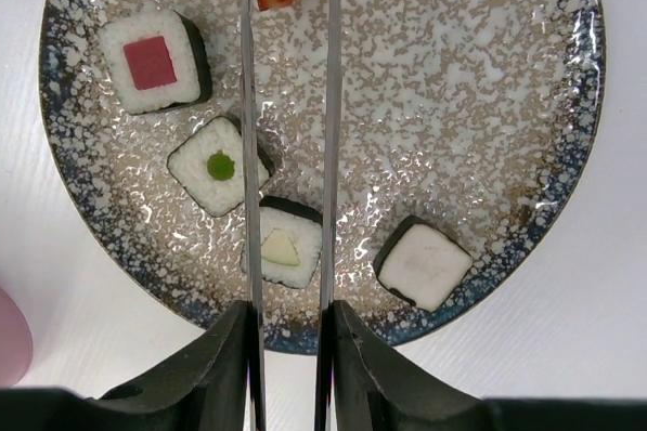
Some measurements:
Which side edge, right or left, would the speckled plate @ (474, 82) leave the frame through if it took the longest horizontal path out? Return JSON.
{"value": "left"}
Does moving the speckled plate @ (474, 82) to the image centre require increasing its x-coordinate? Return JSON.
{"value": "no"}
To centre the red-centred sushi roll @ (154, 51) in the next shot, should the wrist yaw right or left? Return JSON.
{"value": "left"}
